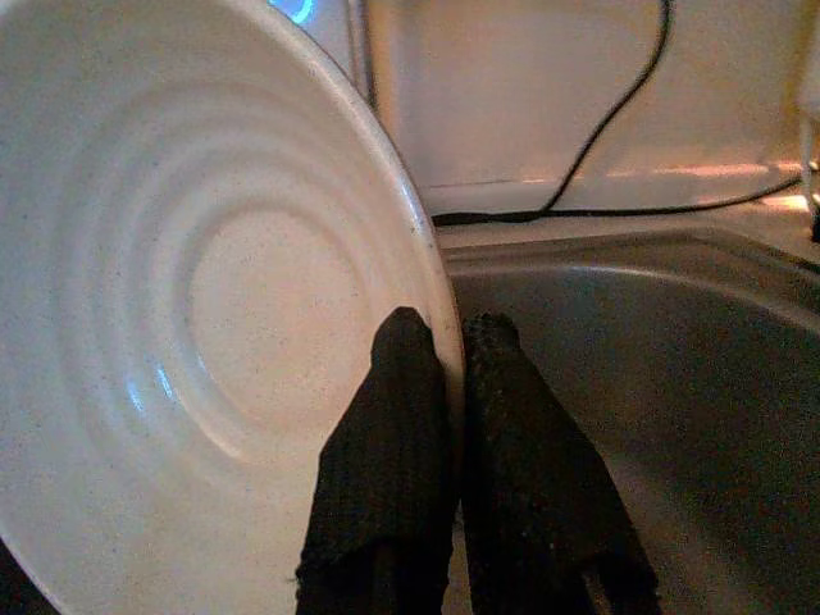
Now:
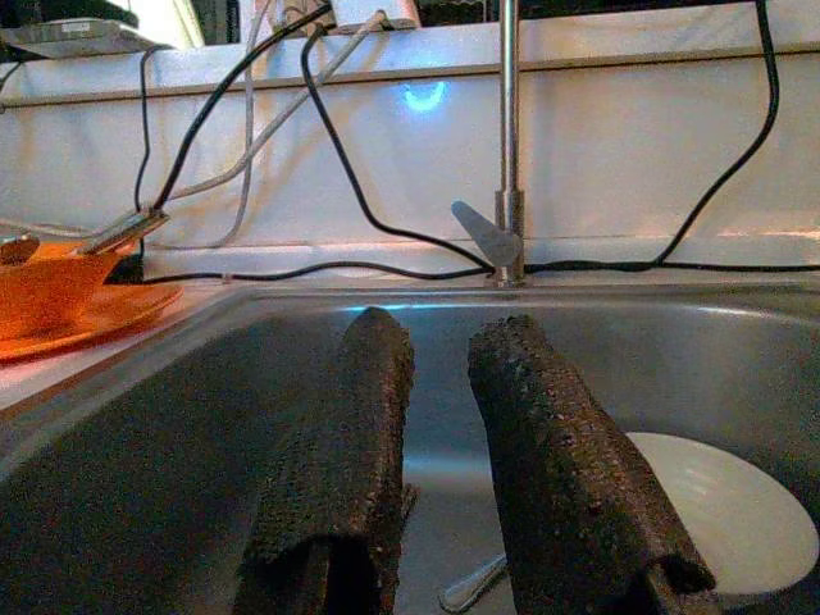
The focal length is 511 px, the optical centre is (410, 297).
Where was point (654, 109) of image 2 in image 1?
[536, 29]
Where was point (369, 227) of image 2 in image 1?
hidden
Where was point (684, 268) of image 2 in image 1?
[573, 216]
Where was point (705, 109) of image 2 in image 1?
[592, 29]
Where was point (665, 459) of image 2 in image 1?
hidden
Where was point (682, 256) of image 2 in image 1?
[570, 202]
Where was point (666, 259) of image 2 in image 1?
[554, 206]
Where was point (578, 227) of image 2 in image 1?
[458, 173]
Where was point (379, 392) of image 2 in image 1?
on the gripper
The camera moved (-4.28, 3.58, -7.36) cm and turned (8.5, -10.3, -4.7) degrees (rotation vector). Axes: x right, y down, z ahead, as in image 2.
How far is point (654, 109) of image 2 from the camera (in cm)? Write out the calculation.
In image 1: (536, 29)
Lens distortion: small
Corrected for the turn = (536, 29) rotated by (-8.5, 10.3, 4.7) degrees = (647, 120)
Parallax in y = 120 − 109 = 11 px
Pixels from centre = 120 − 297 = -177 px
Depth = (focal length × move down − pixels from centre × move ahead) / parallax = (511 × 3.58 − (-177) × (-7.36)) / 11 = (1829.38 − 1302.72) / 11 = 526.66 / 11 = 47.9 cm
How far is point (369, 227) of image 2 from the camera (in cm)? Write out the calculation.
In image 1: hidden, so can't triangulate
Estimated depth ≈ 54.1 cm
